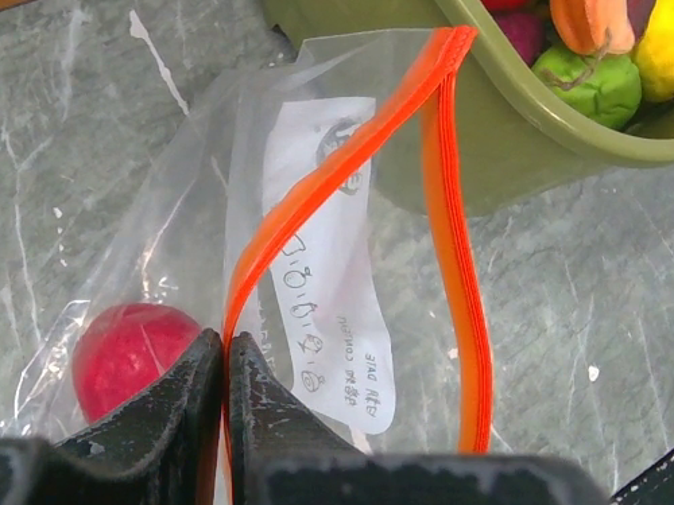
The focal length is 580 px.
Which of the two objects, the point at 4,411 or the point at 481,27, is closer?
the point at 481,27

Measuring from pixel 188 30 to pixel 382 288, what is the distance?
0.703 feet

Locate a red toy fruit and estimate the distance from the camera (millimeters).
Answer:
[124, 350], 258 millimeters

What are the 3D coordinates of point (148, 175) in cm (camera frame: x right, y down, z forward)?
(-11.7, -4.8, 34.9)

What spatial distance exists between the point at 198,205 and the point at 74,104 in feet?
0.325

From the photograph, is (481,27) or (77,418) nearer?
(481,27)

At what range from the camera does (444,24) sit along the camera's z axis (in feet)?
0.852

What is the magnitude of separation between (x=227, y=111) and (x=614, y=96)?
0.232 metres

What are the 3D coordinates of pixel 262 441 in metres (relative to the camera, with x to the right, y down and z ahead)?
(-0.010, 0.026, 0.078)

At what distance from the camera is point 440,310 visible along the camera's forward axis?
1.300ft

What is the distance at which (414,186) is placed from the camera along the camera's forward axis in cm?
38.8

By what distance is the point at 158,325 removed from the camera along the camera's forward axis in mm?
270

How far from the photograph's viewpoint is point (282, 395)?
9.9 centimetres

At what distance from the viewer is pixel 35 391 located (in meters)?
0.298

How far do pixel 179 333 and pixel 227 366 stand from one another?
0.538 ft

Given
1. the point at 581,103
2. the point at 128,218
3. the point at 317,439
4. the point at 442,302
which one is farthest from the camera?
the point at 442,302

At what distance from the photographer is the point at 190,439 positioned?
7.8 centimetres

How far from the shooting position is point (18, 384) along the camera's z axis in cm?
29.5

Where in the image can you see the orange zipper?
(353, 150)
